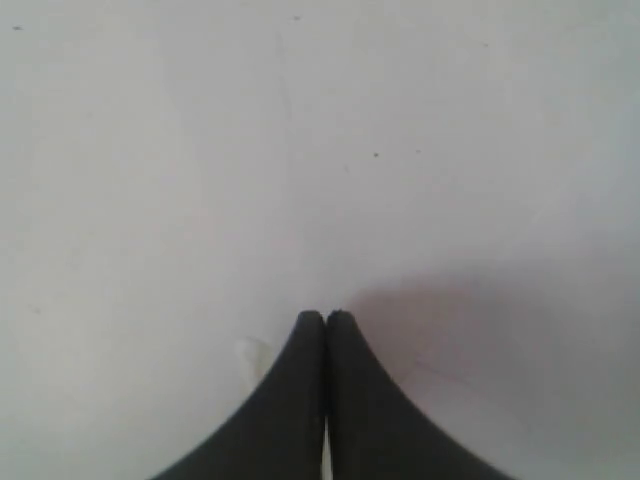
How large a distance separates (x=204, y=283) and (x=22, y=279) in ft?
0.15

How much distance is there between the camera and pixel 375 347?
0.12 metres

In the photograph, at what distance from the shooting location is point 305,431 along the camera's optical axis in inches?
2.76

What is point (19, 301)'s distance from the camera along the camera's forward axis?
0.12 metres

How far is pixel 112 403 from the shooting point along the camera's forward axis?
120mm

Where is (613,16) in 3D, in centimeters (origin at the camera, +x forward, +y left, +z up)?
(16.5, -9.8, 6.7)

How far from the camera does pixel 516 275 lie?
131mm

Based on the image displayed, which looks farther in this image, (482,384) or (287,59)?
(287,59)

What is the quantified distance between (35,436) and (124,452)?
0.02 meters

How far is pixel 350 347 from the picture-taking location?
0.317ft

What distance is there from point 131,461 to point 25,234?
0.06m

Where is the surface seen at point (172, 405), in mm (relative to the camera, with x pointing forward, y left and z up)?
(117, 34, -44)

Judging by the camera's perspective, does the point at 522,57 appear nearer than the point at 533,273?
No

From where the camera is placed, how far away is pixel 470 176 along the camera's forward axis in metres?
0.14

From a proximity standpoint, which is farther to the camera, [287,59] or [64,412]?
[287,59]

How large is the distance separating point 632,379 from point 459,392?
48mm

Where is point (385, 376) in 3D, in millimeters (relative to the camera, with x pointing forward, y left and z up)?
(87, -12, -28)

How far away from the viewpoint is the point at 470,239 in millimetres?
131

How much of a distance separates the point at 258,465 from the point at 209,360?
0.06m

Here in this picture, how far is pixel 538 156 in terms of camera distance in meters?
0.14
